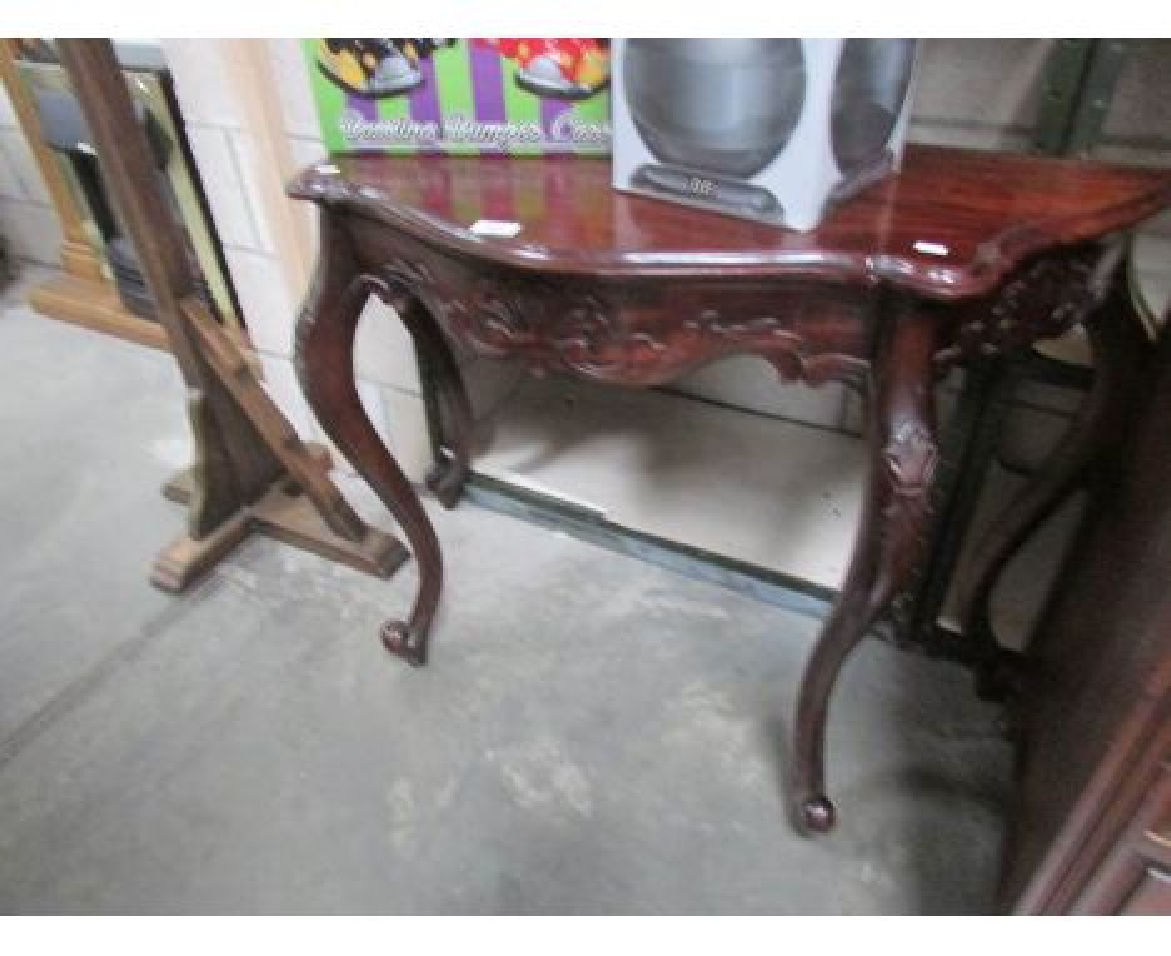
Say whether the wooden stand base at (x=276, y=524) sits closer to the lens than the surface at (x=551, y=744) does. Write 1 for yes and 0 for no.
0
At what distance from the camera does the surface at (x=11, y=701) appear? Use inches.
61.7 inches.
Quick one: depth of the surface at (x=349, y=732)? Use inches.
59.5 inches.
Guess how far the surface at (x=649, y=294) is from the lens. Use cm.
109.9 centimetres.
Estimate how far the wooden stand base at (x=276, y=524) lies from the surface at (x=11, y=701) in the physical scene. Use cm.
45.5 centimetres.
